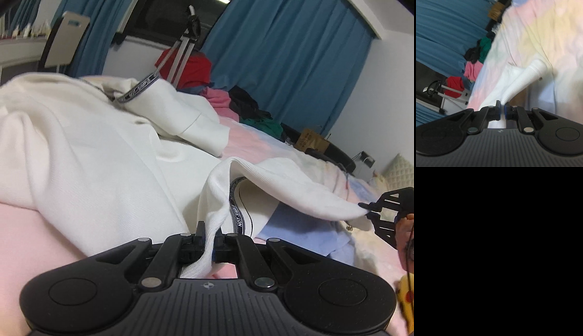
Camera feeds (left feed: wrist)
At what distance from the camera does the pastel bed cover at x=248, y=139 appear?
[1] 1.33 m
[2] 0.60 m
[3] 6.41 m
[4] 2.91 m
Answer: 2
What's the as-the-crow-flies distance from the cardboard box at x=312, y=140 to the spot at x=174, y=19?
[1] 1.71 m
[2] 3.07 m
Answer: 1
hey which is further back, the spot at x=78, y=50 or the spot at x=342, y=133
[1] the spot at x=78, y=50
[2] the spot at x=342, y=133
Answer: 2
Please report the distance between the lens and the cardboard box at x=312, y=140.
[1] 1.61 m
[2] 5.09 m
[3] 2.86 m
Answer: 1
